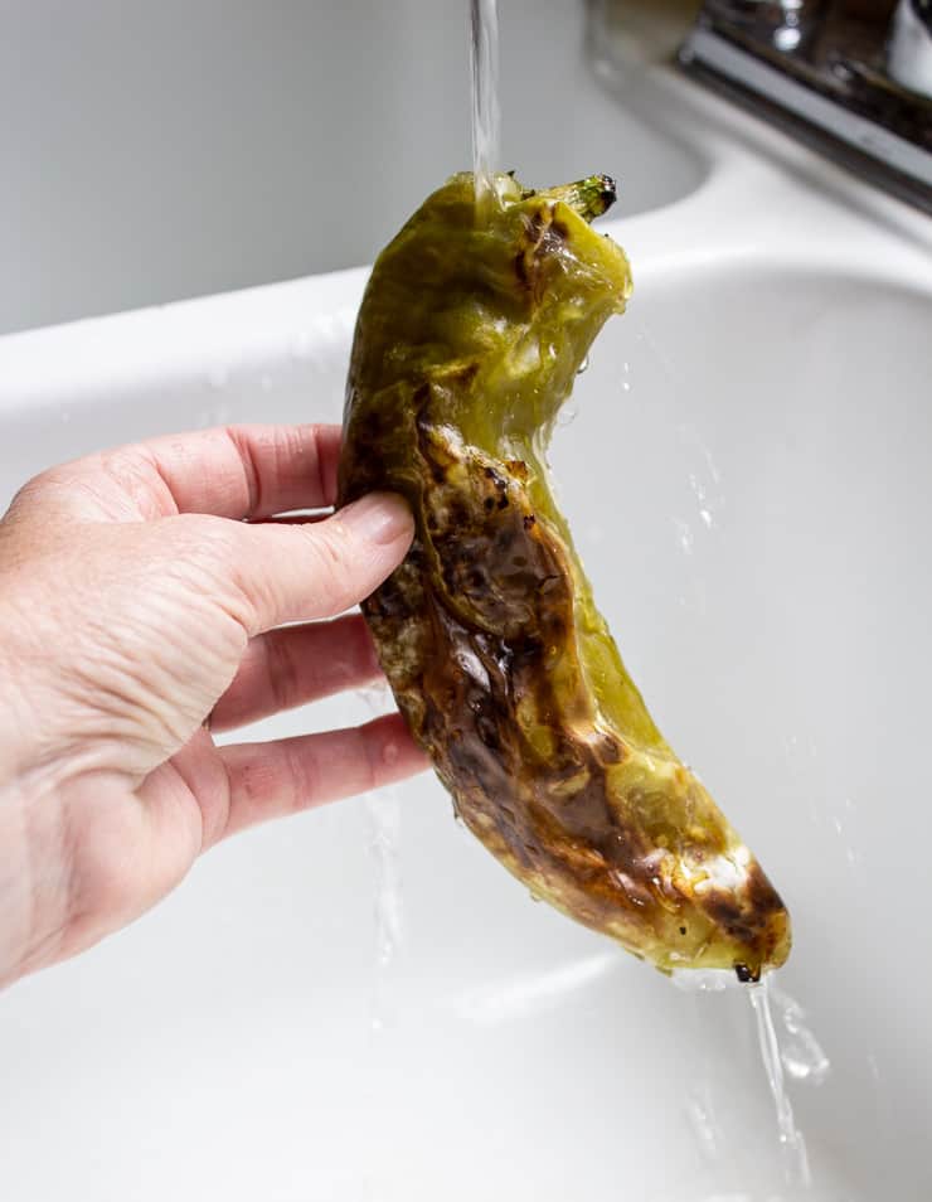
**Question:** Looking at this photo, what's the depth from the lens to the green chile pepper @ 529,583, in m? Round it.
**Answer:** approx. 0.42 meters

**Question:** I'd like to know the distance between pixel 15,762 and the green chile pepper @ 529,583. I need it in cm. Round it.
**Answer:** approx. 11 centimeters

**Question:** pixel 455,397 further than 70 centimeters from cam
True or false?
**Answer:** false

